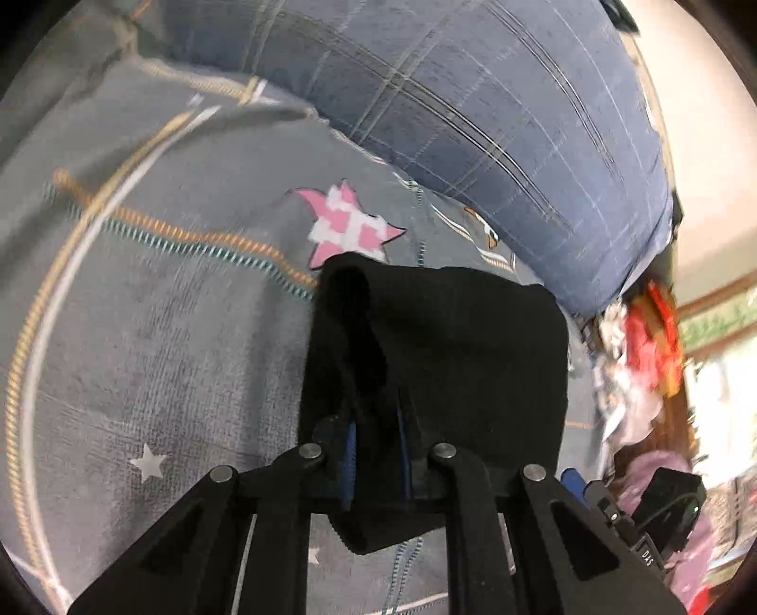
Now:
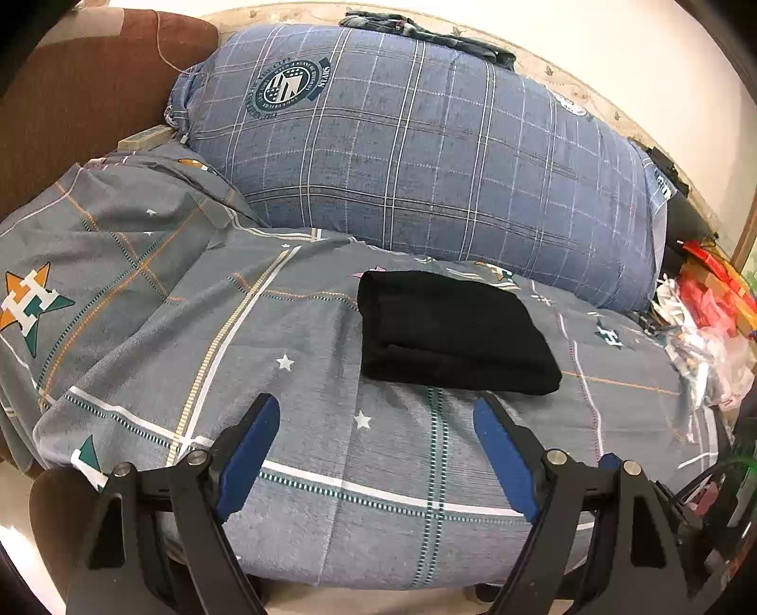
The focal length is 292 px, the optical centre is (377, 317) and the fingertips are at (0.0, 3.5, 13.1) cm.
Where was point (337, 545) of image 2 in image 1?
out of view
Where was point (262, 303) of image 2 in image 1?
[105, 249]
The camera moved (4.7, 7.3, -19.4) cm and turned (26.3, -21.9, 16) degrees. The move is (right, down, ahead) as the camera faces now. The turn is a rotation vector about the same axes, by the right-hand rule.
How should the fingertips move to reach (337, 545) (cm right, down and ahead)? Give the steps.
Match in image 1: out of view, so can't triangulate
Depth: about 16.9 cm
Right of the camera: about -3.0 cm
Down from the camera: about 17.2 cm
From the fingertips = (right, down, depth) - fingertips = (-3.0, 17.2, 16.9) - (0.0, 3.5, 13.1) = (-3.0, 13.7, 3.8) cm
Between the fingers? no
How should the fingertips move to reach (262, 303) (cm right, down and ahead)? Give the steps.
Match in image 1: (105, 249)
Lens distortion: large, but it mostly cancels out here
Without the rotation = (105, 249) rotated by (-26.3, 21.9, -16) degrees = (268, 436)
Shift in y = 436 - 303 = 133 px
Pixels from centre = 436 - 317 = 119 px
Depth = (focal length * move down - pixels from centre * move ahead) / shift = (292 * 7.3 - 119 * (-19.4)) / 133 = (2131.6 - (-2308.6)) / 133 = 4440.2 / 133 = 33.4 cm
Right of the camera: about -13.9 cm
Down from the camera: about -1.8 cm
From the fingertips = (right, down, depth) - fingertips = (-13.9, -1.8, 33.4) - (0.0, 3.5, 13.1) = (-13.9, -5.3, 20.3) cm
Between the fingers? no
